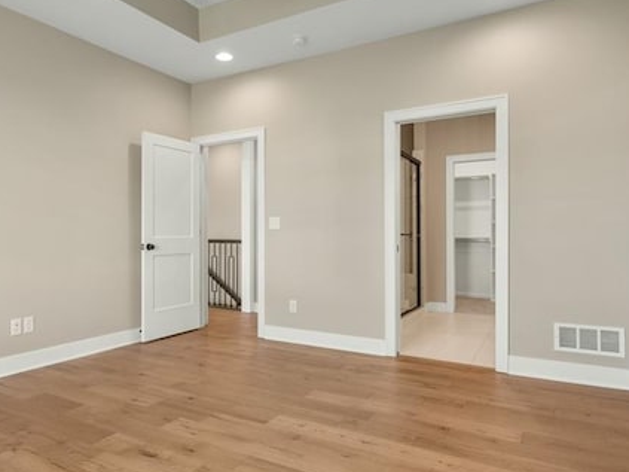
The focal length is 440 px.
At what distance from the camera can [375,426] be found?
2.44 metres

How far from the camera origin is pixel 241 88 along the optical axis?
4.65 metres

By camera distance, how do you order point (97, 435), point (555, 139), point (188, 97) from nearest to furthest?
point (97, 435), point (555, 139), point (188, 97)

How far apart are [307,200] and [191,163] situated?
4.70ft

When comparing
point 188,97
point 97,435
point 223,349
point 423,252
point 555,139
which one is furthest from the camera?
point 423,252

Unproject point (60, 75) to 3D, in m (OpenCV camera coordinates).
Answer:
(-2.17, -1.37, 3.52)

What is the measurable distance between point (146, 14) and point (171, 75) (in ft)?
4.30

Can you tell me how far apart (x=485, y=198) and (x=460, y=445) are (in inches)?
234

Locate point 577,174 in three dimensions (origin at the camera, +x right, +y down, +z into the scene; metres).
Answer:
(1.85, -0.43, 3.33)

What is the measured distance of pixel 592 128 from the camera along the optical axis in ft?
10.8

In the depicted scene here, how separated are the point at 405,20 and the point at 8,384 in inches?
161

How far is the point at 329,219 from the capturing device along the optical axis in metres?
4.20

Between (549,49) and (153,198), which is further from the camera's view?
(153,198)

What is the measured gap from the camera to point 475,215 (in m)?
7.64

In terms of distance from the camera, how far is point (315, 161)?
14.0ft

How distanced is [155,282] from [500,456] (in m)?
3.29

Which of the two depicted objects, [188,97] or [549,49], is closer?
[549,49]

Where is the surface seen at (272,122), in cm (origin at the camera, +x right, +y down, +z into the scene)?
(-45, -116, 448)

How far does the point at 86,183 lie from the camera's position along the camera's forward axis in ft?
12.4

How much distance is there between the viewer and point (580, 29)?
3.33m

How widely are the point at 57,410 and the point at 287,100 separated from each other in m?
3.34

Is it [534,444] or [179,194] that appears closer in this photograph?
[534,444]

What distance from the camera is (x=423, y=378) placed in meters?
3.31
